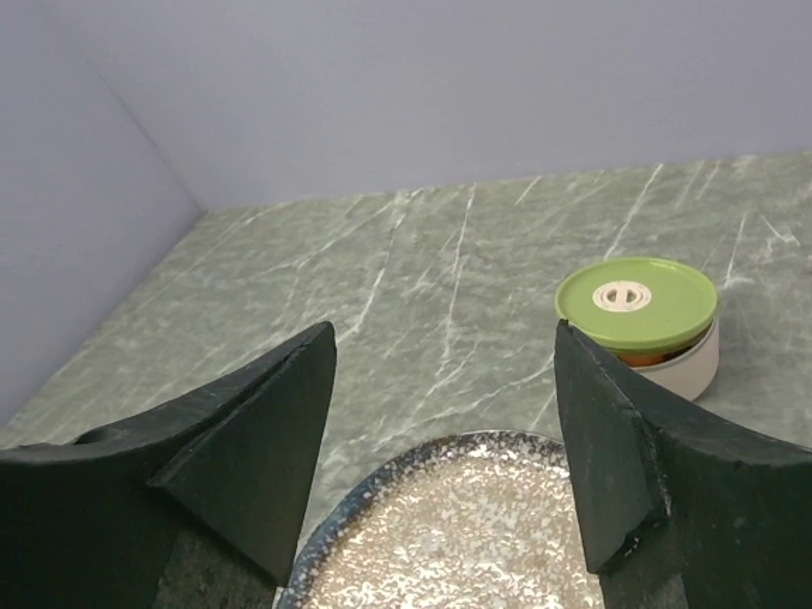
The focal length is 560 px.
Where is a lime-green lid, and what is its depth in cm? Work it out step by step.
Pixel: (637, 305)
Edges: (556, 305), (716, 305)
Span in the image = 716 - 556 = 160 px
True span ≈ 11.1 cm
Distance = focal length × true span / span in the image = 560 × 11.1 / 160 = 38.9 cm
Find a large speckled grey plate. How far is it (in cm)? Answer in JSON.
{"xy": [496, 446], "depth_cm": 43.1}
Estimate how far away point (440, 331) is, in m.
0.568
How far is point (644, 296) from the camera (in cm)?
41.2
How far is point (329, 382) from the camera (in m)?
0.142
